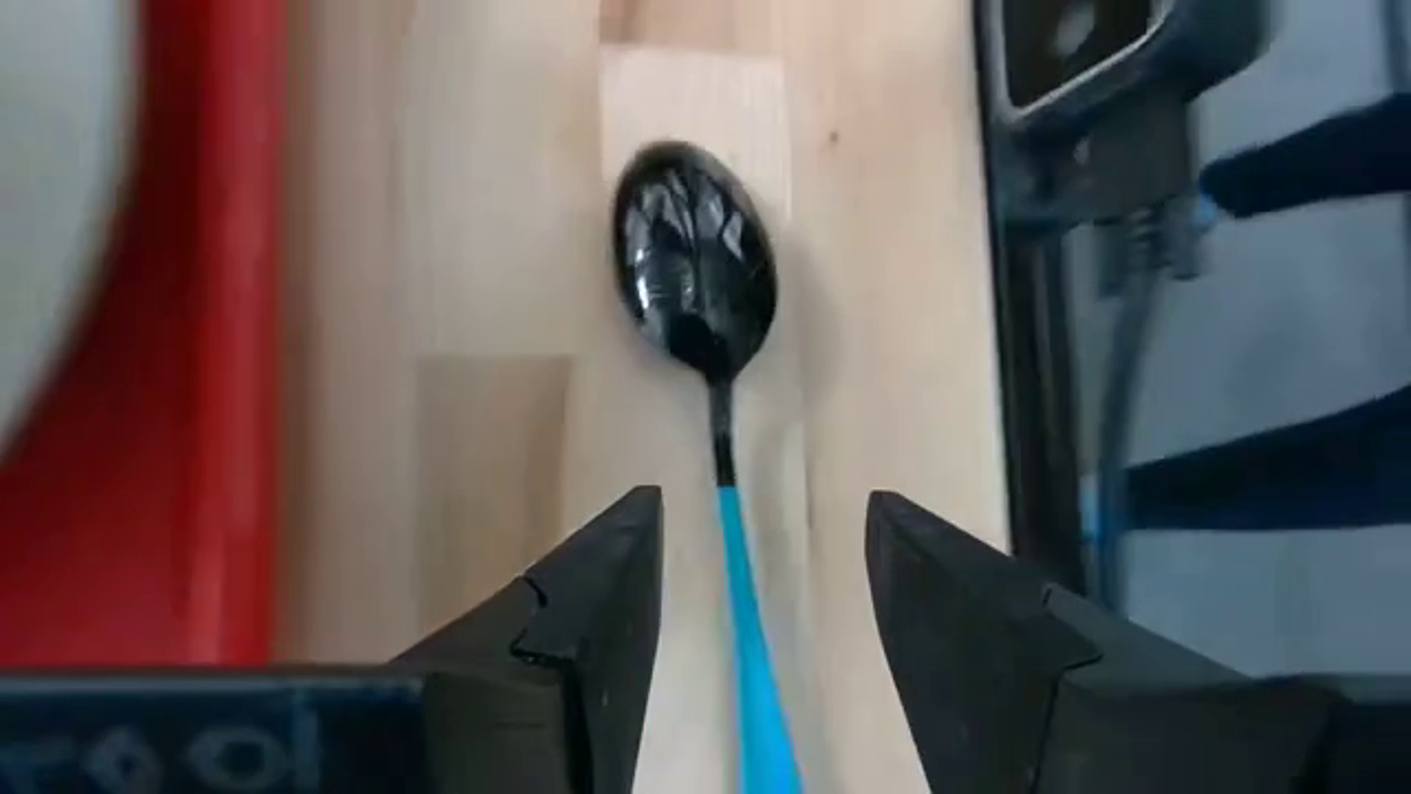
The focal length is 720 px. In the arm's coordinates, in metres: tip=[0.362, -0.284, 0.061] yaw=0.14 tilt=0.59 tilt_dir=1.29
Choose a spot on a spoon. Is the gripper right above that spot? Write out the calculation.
Spoon: pixel (704, 243)
Going straight down, the gripper lands at: (684, 529)
Offset right in the image ≈ 0.001 m
Offset up in the image ≈ 0.065 m
Image right, in the arm's axes = (cos(yaw), sin(yaw)) = (cos(0.14), sin(0.14)) = (0.990, 0.140)
Image up, in the arm's axes = (-sin(yaw), cos(yaw)) = (-0.140, 0.990)
Move = offset right × image right + offset up × image up = 0.001 × (0.990, 0.140) + 0.065 × (-0.140, 0.990) = (-0.008, 0.064) m
Goal = tip + move = (0.362, -0.284) + (-0.008, 0.064) = (0.354, -0.220) m
Distance to move = √((-0.008)² + 0.064²) = 0.064 m
Lined up (within 0.02 m)? 0.064 ≥ 0.02, so no
